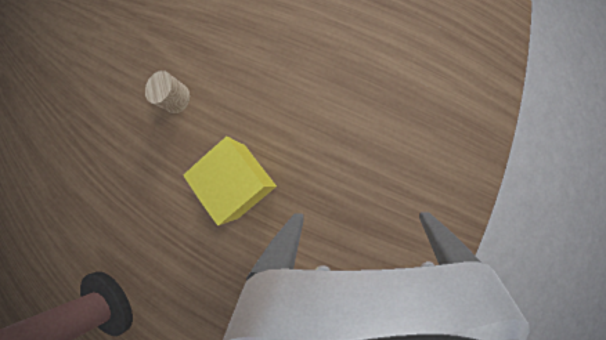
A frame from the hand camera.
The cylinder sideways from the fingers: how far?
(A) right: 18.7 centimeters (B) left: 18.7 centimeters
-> (B)
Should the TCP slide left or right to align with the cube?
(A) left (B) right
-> (A)
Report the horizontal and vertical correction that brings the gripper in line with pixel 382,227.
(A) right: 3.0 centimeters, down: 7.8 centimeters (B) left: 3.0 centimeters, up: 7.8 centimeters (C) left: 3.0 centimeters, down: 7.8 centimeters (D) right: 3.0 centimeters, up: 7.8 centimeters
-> (A)
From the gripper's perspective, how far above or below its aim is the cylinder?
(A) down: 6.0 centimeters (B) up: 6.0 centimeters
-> (B)
